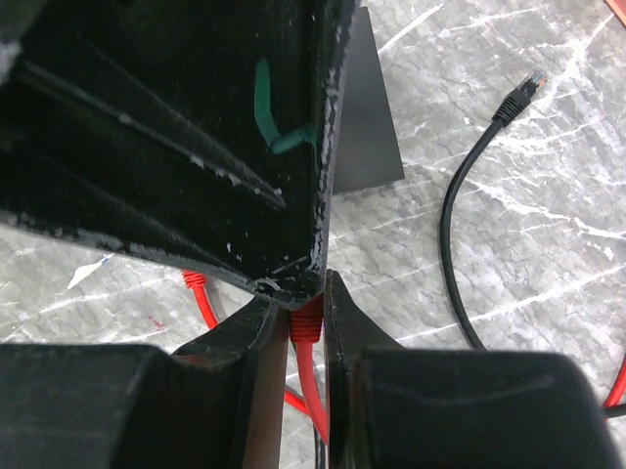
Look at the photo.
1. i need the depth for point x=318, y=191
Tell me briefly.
Point x=318, y=191 appears at a camera distance of 8.1cm.
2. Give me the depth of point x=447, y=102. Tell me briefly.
From the viewpoint of this photo, point x=447, y=102 is 24.4cm away.
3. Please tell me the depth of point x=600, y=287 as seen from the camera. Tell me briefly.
Relative to the camera, point x=600, y=287 sits at a depth of 25.5cm.
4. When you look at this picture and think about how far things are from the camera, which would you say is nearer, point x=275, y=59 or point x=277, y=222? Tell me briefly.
Of point x=275, y=59 and point x=277, y=222, the shallower in depth is point x=275, y=59.
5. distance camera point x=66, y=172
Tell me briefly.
Measured from the camera, point x=66, y=172 is 6.6cm away.
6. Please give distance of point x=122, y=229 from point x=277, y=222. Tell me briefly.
In the real scene, point x=122, y=229 and point x=277, y=222 are separated by 3.0cm, point to point.
